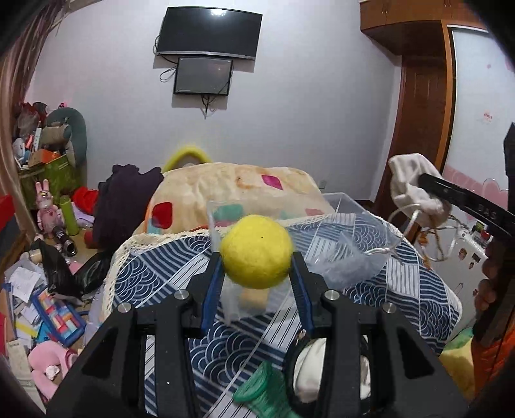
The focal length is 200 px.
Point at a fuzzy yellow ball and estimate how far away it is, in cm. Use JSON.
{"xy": [256, 250], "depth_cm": 10.8}
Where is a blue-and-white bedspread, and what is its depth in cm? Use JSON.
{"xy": [224, 359], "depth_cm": 16.4}
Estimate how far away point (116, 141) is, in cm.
118.8
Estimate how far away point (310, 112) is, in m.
1.567
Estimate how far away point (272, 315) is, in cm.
21.6
